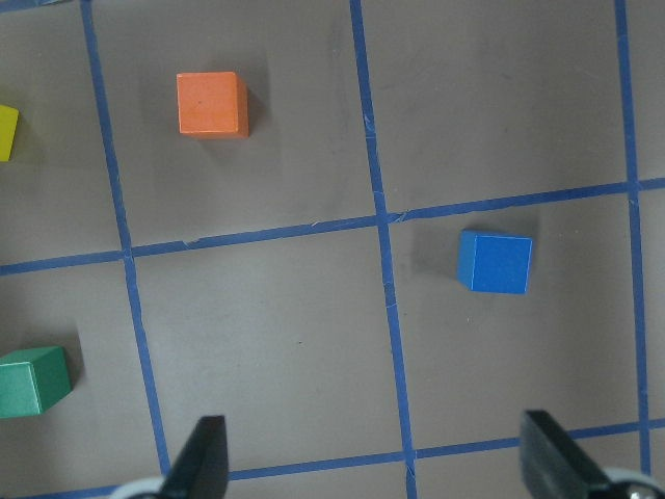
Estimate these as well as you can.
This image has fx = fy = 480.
Drawing a vertical line through the blue block located at (495, 260), how many of the yellow block located at (7, 113) and the blue block located at (495, 260) lie strictly to its left in the picture: none or one?
1) none
2) one
2) one
If objects in the photo were listed from top to bottom, which of the blue block located at (495, 260) or the yellow block located at (7, 113) would come later?
1) the yellow block
2) the blue block
2) the blue block
If this photo is mirrored horizontally, which side of the yellow block located at (7, 113) will the blue block located at (495, 260) be on, right or left?
1) left
2) right
1) left
